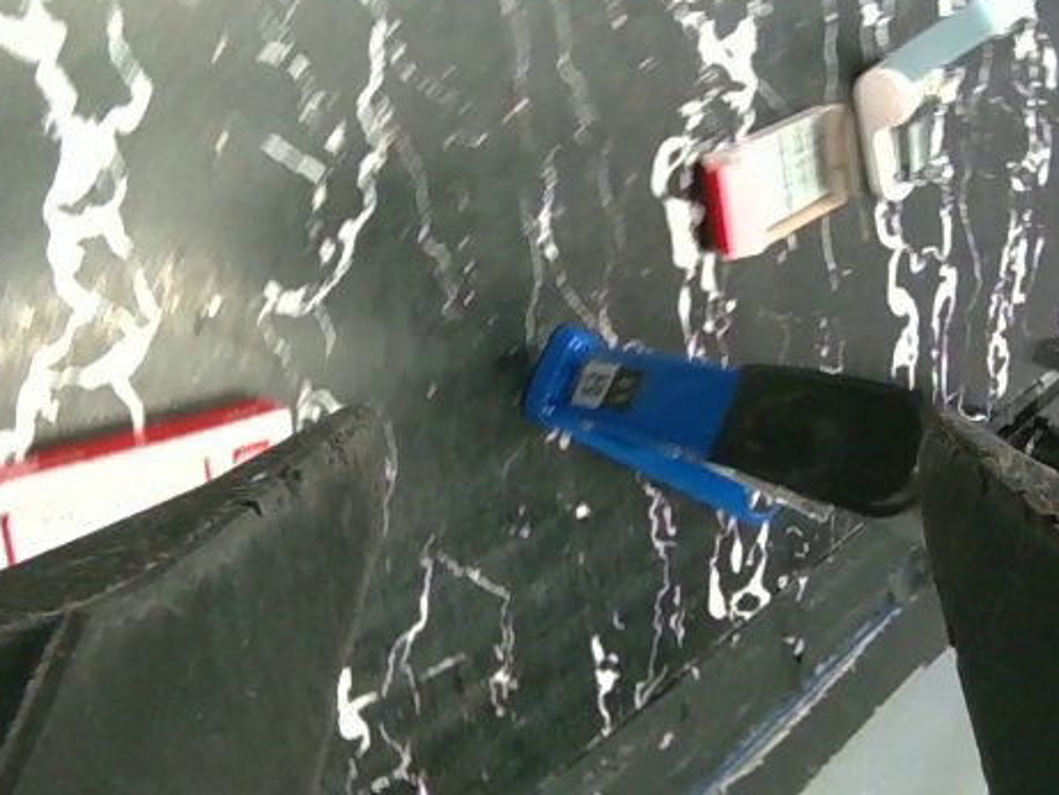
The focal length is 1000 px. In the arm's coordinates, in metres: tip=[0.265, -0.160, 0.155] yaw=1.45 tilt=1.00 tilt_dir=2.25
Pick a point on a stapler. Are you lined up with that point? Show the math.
Stapler: pixel (651, 405)
Where the gripper would land if lowered straight down: (230, 290)
Error right in the image ≈ 0.081 m
Error up in the image ≈ -0.035 m
Image right, in the arm's axes = (cos(yaw), sin(yaw)) = (cos(1.45), sin(1.45)) = (0.121, 0.993)
Image up, in the arm's axes = (-sin(yaw), cos(yaw)) = (-0.993, 0.121)
Move = error right × image right + error up × image up = 0.081 × (0.121, 0.993) + (-0.035) × (-0.993, 0.121) = (0.045, 0.076) m
Goal = tip + move = (0.265, -0.160) + (0.045, 0.076) = (0.310, -0.084) m
Distance to move = √(0.045² + 0.076²) = 0.088 m
Lined up (within 0.02 m)? 0.088 ≥ 0.02, so no
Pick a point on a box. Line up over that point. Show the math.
Box: pixel (113, 469)
Where the gripper would land if lowered straight down: (230, 290)
Error right in the image ≈ -0.035 m
Error up in the image ≈ -0.032 m
Image right, in the arm's axes = (cos(yaw), sin(yaw)) = (cos(1.45), sin(1.45)) = (0.121, 0.993)
Image up, in the arm's axes = (-sin(yaw), cos(yaw)) = (-0.993, 0.121)
Move = error right × image right + error up × image up = -0.035 × (0.121, 0.993) + (-0.032) × (-0.993, 0.121) = (0.028, -0.039) m
Goal = tip + move = (0.265, -0.160) + (0.028, -0.039) = (0.293, -0.199) m
Distance to move = √(0.028² + (-0.039)²) = 0.048 m
Already lined up (within 0.02 m)? 0.048 ≥ 0.02, so no
